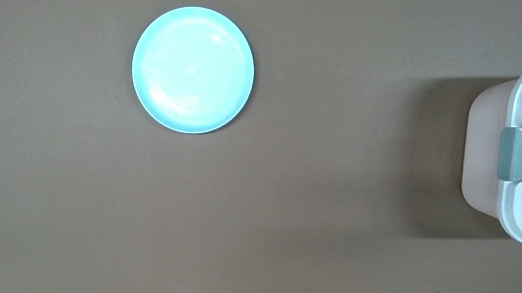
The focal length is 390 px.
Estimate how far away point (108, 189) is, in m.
0.63
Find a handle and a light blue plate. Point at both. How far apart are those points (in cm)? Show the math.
Handle: at (520, 166), depth: about 46.2 cm
Light blue plate: at (193, 70), depth: about 59.1 cm
Gap in the image plane: about 44.1 cm
Depth gap = 59.1 - 46.2 = 12.9 cm
Straight-line distance = sqrt(gap in the image plane^2 + depth gap^2) = sqrt(44.1^2 + 12.9^2) = 45.9 cm
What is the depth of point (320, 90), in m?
0.60
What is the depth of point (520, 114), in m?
0.46
